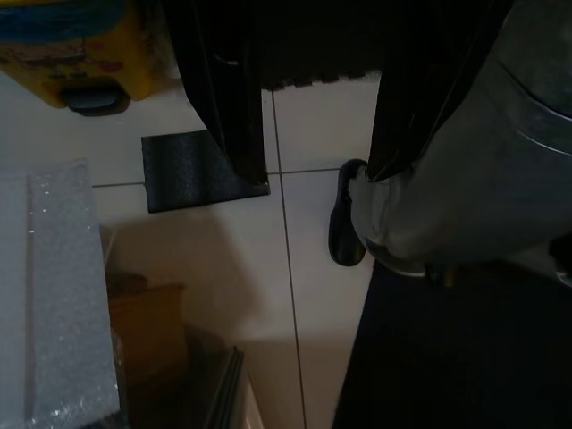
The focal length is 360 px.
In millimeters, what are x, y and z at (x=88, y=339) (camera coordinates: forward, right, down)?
(276, -154, 92)

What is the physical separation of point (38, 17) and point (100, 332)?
1.328 feet

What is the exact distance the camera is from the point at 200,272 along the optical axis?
0.64 meters

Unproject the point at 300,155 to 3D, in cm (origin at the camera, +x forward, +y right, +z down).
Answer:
(68.1, 3.0, -12.8)

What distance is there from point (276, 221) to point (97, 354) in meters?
0.42

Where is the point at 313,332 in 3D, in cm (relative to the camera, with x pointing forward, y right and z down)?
(64.6, 5.2, 20.1)

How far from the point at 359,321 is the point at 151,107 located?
0.56 metres

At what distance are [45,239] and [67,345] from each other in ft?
0.29

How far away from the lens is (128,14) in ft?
1.63

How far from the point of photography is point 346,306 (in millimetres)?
654

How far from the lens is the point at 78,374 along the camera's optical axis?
268 mm

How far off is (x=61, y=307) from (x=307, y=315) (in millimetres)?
442

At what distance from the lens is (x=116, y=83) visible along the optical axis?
617 mm

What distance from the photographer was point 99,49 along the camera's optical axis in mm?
518

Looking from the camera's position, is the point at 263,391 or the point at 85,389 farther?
the point at 263,391

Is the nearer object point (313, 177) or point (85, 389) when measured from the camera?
point (85, 389)

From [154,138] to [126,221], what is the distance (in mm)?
162

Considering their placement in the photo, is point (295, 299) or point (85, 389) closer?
point (85, 389)

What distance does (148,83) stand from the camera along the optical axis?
649 millimetres

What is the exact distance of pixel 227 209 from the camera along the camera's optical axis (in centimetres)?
66.0

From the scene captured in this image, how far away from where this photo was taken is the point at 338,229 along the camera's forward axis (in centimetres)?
62.5
